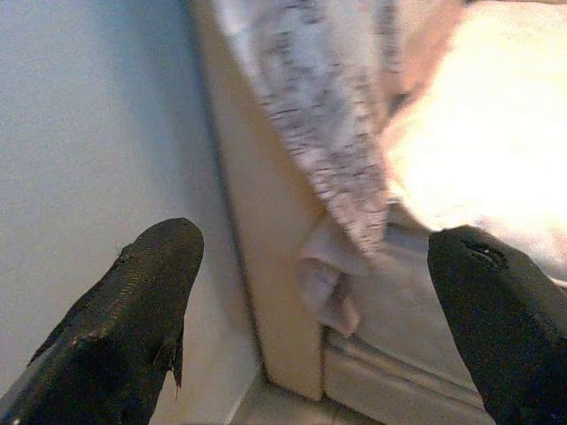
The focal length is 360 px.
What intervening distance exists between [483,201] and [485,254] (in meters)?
0.391

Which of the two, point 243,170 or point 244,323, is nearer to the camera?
point 243,170

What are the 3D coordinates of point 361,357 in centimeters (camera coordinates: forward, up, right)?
(62.4, -24.9, 13.0)

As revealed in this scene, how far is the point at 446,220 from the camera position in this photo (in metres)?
0.411

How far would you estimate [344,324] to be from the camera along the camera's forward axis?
0.566 metres

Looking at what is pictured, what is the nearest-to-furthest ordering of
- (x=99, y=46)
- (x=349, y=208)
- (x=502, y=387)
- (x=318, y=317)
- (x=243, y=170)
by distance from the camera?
(x=502, y=387) < (x=99, y=46) < (x=349, y=208) < (x=243, y=170) < (x=318, y=317)

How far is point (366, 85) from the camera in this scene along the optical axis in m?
0.432

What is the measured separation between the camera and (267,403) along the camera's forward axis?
2.685ft

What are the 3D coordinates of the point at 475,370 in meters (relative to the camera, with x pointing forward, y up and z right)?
(0.078, -0.034, 0.041)

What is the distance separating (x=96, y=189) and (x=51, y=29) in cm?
12.5

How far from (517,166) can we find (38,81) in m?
0.511

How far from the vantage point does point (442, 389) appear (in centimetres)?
56.0

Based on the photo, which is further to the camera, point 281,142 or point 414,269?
point 414,269

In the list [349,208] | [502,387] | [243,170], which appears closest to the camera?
[502,387]

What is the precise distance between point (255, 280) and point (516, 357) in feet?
1.786

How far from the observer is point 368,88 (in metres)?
0.440

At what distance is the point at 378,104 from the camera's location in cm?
49.3

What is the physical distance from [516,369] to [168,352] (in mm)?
68

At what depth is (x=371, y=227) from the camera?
39.4 centimetres

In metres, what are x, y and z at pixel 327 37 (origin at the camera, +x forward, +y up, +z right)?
(0.309, 0.152, 0.036)

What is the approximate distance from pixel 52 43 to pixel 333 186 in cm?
25.4

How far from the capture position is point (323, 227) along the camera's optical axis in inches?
15.72

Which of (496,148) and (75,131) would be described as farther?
(496,148)
